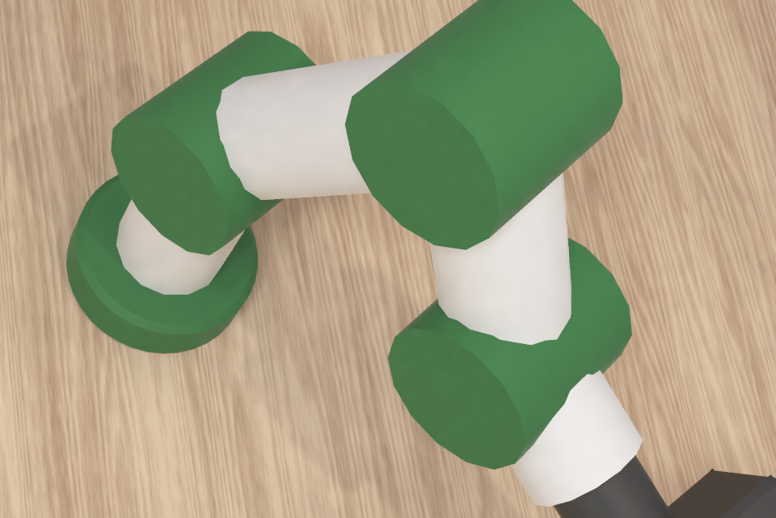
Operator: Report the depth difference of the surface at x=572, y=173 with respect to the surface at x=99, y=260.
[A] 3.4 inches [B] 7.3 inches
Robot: B
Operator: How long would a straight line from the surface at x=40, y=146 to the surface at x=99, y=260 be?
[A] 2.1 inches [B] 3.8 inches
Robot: B
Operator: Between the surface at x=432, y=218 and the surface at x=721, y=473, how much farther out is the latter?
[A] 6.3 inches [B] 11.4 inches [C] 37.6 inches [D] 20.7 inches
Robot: A
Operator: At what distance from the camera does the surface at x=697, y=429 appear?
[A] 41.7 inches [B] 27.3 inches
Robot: A
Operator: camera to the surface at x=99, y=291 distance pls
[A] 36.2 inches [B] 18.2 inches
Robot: A
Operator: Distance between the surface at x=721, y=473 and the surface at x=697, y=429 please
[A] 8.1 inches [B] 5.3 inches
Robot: A
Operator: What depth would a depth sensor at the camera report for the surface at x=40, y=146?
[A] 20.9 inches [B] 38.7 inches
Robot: B
